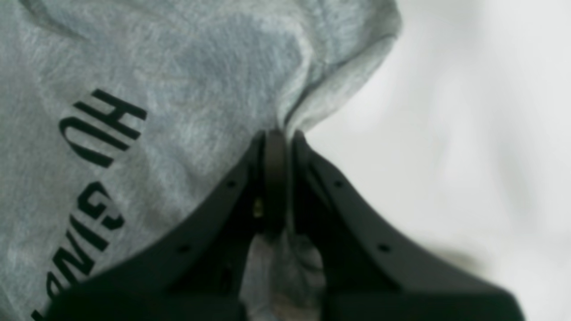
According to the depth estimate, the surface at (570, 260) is 132mm from the camera.
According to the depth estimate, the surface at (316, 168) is 92mm from the camera.
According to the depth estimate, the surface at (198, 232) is 64mm from the camera.
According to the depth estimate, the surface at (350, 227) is 65mm from the camera.
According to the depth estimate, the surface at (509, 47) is 137mm from the camera.
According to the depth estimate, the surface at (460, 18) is 141mm from the camera.
